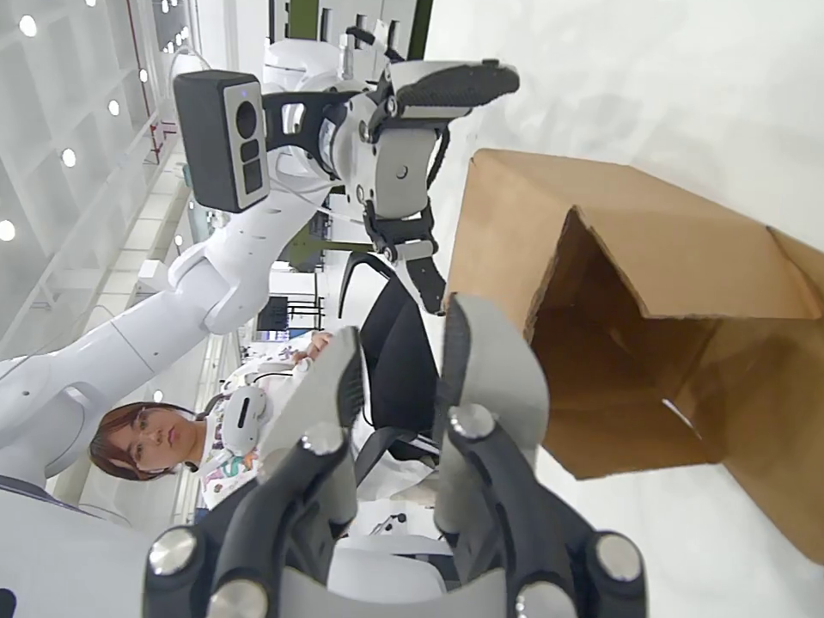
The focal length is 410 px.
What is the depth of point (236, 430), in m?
0.887
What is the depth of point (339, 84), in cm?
28.3
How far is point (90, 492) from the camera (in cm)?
394.4
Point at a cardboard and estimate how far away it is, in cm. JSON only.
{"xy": [686, 334], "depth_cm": 16.8}
